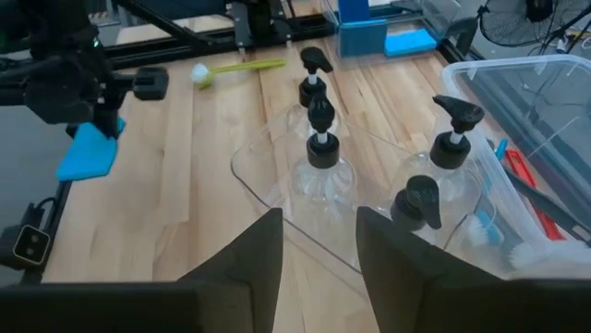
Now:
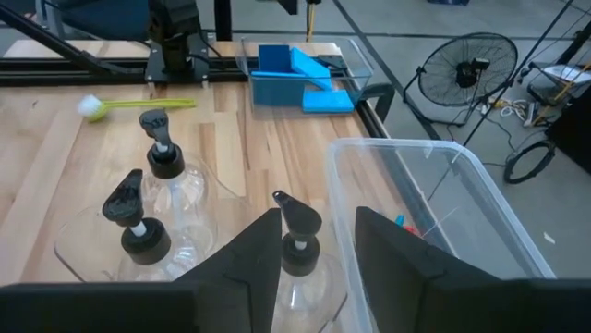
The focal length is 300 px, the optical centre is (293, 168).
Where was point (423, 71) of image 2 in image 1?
[486, 11]
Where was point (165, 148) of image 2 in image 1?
[315, 81]
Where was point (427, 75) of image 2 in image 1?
[490, 14]
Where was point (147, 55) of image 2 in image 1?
[231, 24]
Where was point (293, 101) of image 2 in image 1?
[376, 47]
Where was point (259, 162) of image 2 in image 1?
[355, 106]
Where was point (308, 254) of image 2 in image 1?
[462, 147]
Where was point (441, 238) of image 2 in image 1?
[550, 156]
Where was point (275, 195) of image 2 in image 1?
[435, 97]
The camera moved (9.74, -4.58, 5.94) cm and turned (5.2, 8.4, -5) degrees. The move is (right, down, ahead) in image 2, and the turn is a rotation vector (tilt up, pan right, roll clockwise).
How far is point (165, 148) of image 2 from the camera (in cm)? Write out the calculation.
Match in image 1: (315, 81)
Lens distortion: small
With the camera's turn undone = (315, 81) rotated by (-5.2, -8.4, 5) degrees = (277, 110)
Disparity in x = 277 − 165 = 112 px
Pixels from centre = 277 − 293 = -16 px
Depth = (focal length × move right − pixels from centre × move ahead) / disparity = (300 × 9.74 − (-16) × 5.94) / 112 = (2922 − (-95.04)) / 112 = 3017.04 / 112 = 26.9 cm
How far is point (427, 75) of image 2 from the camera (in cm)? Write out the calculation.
Match in image 1: (490, 14)
Lens distortion: small
With the camera's turn undone = (490, 14) rotated by (-5.2, -8.4, 5) degrees = (436, 71)
Disparity in x = 436 − 427 = 9 px, too small to triangulate
Estimated depth ≈ 191.9 cm
